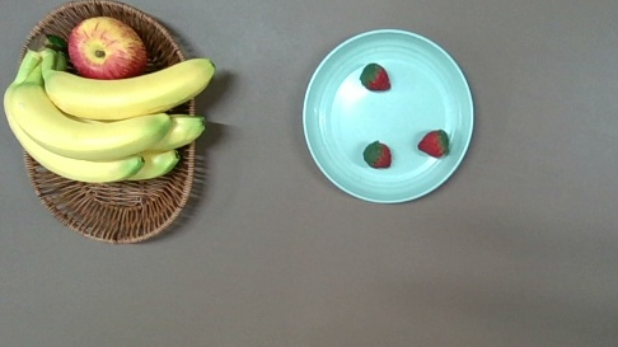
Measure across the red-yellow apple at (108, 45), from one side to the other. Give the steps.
Actual span ≈ 6.4 cm
Edge pixels: (108, 17), (108, 79)
Span in the image = 79 - 17 = 62 px
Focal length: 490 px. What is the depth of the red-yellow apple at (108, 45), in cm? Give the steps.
Distance = focal length * actual span / span in the image = 490 * 6.4 / 62 = 50.6 cm
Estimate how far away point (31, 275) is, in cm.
64.6
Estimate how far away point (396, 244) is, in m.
0.63
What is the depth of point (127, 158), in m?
0.53
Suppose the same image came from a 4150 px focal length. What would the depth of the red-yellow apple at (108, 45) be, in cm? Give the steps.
Distance = focal length * actual span / span in the image = 4150 * 6.4 / 62 = 428.4 cm
